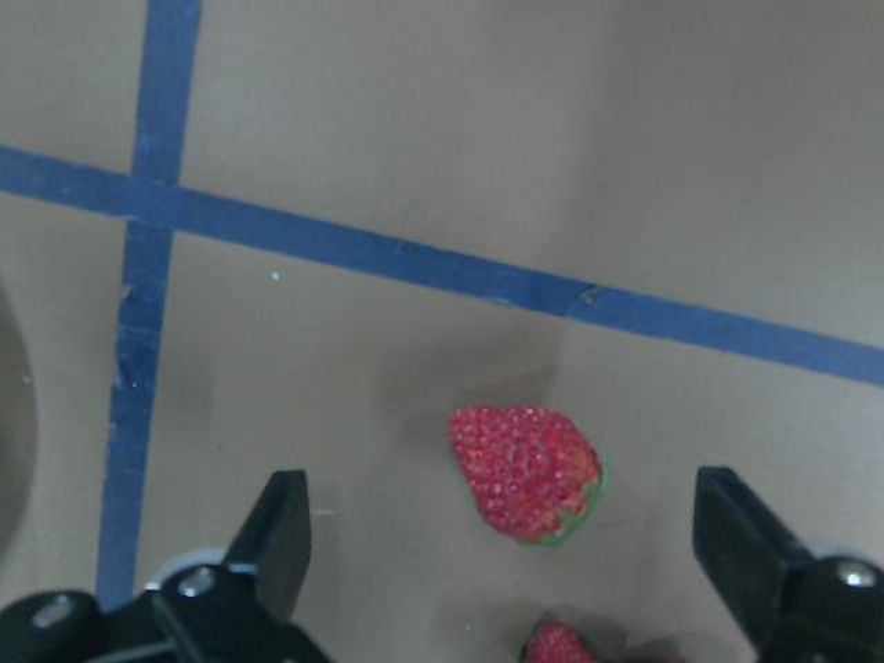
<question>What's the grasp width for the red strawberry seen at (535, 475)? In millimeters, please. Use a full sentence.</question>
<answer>From the image, the width of the red strawberry seen at (535, 475) is estimated at 29 millimeters.</answer>
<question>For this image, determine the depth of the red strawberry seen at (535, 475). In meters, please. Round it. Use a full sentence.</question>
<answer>Looking through the camera, the red strawberry seen at (535, 475) is about 0.14 meters away.</answer>
